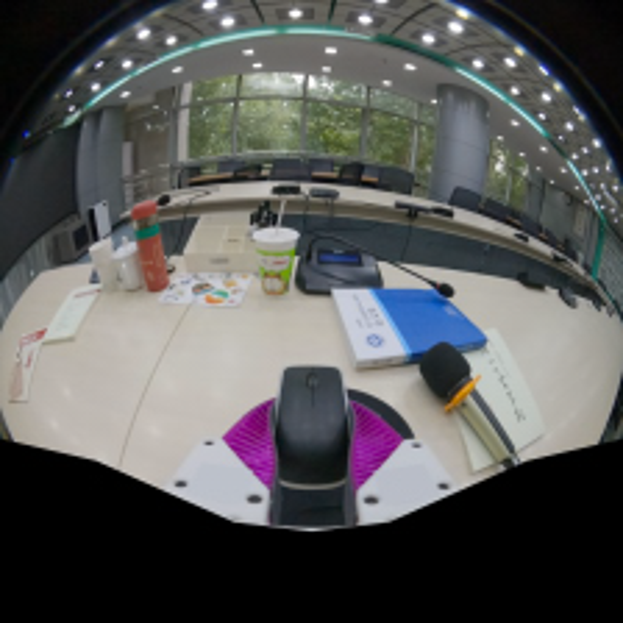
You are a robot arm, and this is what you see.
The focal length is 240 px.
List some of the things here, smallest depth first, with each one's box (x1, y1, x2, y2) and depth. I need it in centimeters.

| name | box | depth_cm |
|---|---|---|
| microphone with black foam | [420, 342, 520, 470] | 30.3 |
| black round pad | [420, 342, 470, 400] | 30.3 |
| black round pad | [348, 389, 414, 439] | 32.5 |
| red bottle | [131, 200, 170, 292] | 41.1 |
| blue and white book | [331, 289, 487, 367] | 42.5 |
| green and white cup | [253, 228, 300, 295] | 44.3 |
| white mug | [114, 236, 145, 292] | 44.7 |
| sticker sheet | [159, 273, 253, 309] | 53.1 |
| beige box | [184, 217, 259, 273] | 59.2 |

